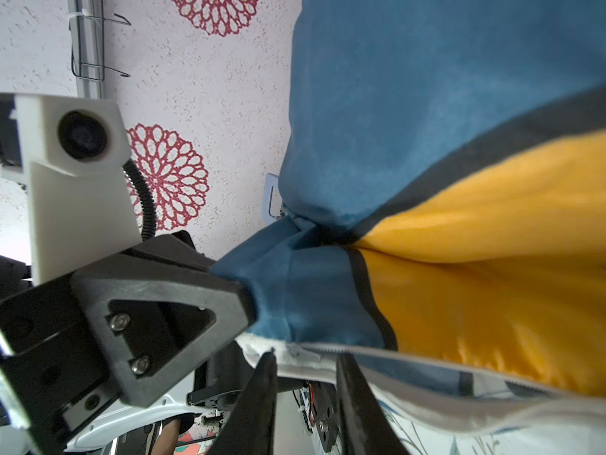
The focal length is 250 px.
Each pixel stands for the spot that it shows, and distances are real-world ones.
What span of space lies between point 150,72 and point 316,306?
1.825 feet

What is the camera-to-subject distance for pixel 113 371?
11.6cm

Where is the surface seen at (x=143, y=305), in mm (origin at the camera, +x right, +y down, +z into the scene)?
(-72, 33, 117)

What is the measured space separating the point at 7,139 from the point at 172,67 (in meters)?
0.460

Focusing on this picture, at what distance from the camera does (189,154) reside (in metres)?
0.533

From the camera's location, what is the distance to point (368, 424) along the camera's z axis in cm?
6.3

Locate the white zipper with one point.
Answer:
[409,357]

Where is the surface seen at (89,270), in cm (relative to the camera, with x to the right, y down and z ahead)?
(-9.1, 1.7, 11.0)

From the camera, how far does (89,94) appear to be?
44.2 cm

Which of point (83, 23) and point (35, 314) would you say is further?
point (83, 23)

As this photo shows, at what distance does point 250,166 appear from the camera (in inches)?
22.87

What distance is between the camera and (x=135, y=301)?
0.379 ft

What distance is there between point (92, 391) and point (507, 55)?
0.178 m

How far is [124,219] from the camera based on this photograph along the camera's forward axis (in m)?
0.140

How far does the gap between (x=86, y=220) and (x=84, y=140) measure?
35 millimetres

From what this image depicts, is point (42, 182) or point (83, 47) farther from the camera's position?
point (83, 47)

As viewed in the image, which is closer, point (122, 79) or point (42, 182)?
point (42, 182)

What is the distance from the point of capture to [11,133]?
0.108 m
